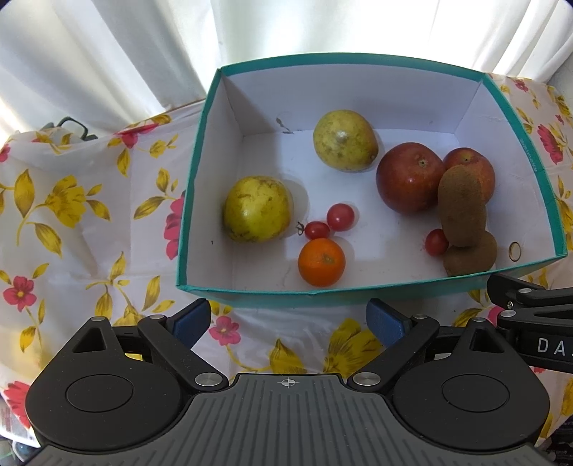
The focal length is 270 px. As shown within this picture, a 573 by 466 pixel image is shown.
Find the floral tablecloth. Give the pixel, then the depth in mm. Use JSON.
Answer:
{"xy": [89, 222], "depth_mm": 263}

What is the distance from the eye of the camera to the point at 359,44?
309 mm

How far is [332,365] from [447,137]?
30.8 centimetres

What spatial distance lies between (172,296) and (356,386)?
0.780 ft

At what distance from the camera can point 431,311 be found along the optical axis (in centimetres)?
22.5

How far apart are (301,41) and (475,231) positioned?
1.031 feet

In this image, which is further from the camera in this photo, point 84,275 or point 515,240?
point 84,275

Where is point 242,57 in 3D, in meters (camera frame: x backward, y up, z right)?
(-0.294, 0.237, -0.060)

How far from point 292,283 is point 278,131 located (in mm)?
184

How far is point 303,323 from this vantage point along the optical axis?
0.773ft

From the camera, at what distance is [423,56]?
0.33 m

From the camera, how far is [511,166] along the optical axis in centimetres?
18.9

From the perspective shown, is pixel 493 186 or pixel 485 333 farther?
pixel 493 186

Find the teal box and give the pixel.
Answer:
[358,296]

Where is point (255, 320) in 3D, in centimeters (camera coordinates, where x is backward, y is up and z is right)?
(-23.9, -7.8, -3.0)

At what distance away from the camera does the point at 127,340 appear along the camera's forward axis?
8.2 centimetres

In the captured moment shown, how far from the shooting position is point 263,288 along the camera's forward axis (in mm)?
251

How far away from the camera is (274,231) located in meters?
0.23
